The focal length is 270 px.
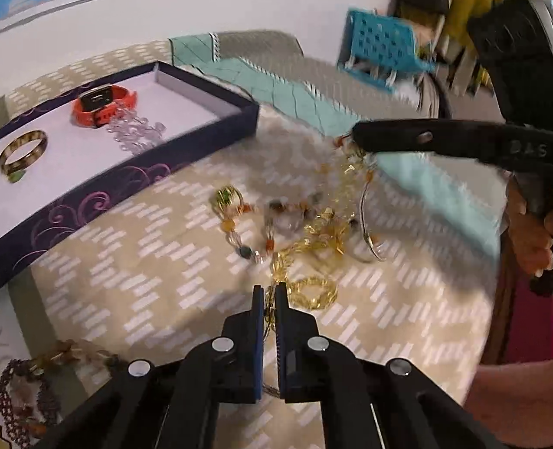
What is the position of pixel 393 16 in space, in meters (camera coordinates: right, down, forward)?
(0.521, -0.909, 0.817)

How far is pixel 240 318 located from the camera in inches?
3.70

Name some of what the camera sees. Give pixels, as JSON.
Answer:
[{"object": "orange watch", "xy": [106, 105]}, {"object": "gold chain", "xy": [309, 248]}, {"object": "clear bead bracelet", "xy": [138, 131]}, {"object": "silver bangle", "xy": [361, 214]}, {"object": "green-stone ring", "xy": [228, 199]}, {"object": "brown bangle", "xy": [23, 153]}]

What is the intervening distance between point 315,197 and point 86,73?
1.157 ft

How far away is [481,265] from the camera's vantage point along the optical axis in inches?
7.29

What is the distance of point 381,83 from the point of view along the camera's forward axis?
2.336 ft

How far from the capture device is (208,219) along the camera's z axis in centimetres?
16.5

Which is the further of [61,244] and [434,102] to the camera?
[434,102]

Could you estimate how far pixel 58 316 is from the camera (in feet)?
0.335

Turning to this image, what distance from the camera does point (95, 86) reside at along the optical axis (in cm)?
22.5

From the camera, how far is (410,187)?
0.763ft

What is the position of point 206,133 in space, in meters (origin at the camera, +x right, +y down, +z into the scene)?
(-0.052, -0.068, 0.187)

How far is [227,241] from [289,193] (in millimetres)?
63

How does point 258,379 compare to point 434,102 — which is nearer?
point 258,379

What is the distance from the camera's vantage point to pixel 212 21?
37.3 centimetres

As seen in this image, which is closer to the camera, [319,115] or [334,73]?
[319,115]

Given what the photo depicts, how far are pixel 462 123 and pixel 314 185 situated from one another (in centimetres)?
12.4

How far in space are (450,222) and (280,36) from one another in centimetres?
52.5
